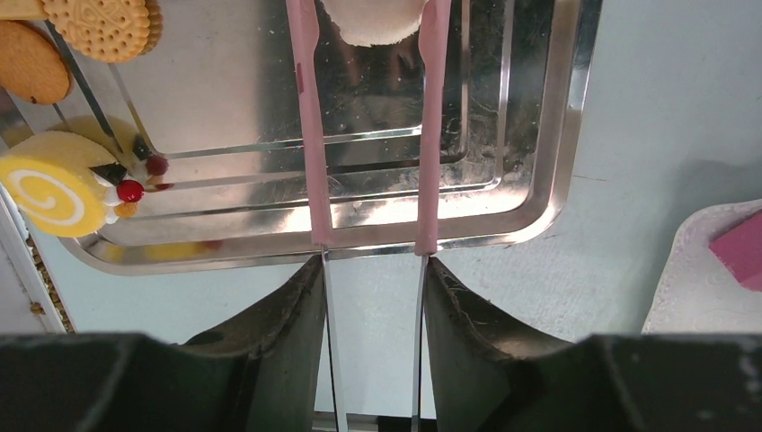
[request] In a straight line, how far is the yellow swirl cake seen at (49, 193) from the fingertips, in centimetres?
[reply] 20.6 cm
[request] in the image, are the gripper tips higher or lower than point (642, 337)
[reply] higher
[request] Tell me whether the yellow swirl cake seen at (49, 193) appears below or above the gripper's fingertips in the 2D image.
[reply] above
